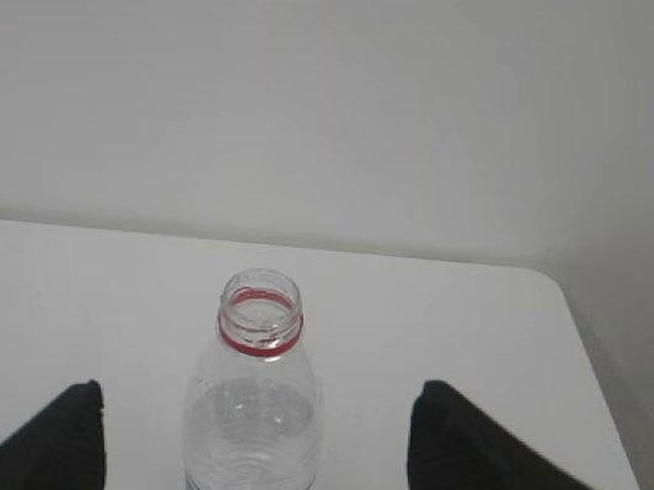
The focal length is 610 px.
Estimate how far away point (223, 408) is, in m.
0.244
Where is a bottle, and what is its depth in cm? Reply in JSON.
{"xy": [251, 407], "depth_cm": 24.1}
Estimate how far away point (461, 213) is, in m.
0.553
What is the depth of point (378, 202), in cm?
55.4
